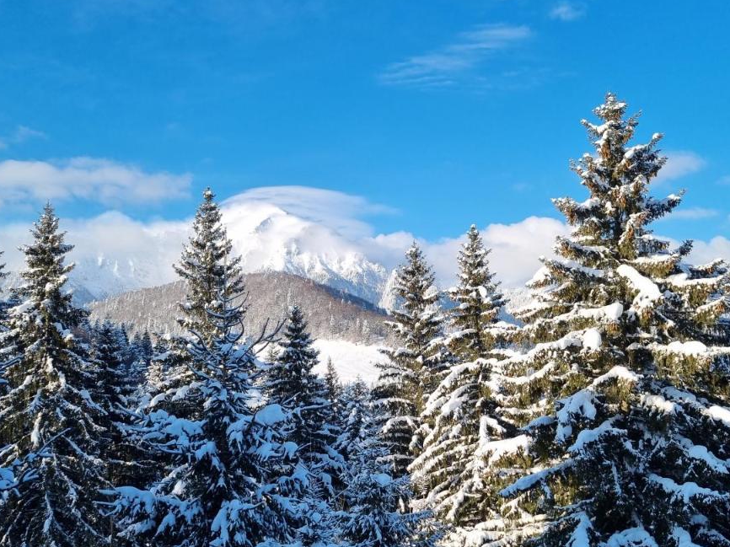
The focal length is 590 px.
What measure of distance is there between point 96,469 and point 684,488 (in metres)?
18.2

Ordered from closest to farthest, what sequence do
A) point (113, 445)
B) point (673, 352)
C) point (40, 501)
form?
point (673, 352)
point (40, 501)
point (113, 445)

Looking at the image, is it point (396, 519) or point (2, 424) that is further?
point (2, 424)

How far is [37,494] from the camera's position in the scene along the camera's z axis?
19.2 m

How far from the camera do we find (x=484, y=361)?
1904cm

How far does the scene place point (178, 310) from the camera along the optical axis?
89.1ft

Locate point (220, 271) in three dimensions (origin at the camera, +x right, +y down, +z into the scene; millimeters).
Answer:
(-6304, -42, 25894)

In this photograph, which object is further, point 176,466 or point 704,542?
point 704,542

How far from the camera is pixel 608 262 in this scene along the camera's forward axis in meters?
13.8

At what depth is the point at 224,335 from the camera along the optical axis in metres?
9.55

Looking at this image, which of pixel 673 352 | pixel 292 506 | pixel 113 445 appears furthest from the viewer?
pixel 113 445

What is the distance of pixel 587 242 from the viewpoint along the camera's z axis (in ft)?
46.8

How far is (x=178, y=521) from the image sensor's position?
800 cm

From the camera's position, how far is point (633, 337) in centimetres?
1326

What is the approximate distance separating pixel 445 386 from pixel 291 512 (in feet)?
40.1

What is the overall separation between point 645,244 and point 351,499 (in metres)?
9.09

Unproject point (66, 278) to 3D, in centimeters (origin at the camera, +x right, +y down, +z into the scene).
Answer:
(-1065, 21, 2124)

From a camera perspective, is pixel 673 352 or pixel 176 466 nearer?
pixel 176 466

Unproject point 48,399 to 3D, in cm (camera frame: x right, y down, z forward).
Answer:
(-1076, 433, 2011)

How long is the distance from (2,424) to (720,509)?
855 inches

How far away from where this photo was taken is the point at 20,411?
20493 mm

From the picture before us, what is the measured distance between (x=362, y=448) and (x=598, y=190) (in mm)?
8451

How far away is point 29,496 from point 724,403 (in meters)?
20.6
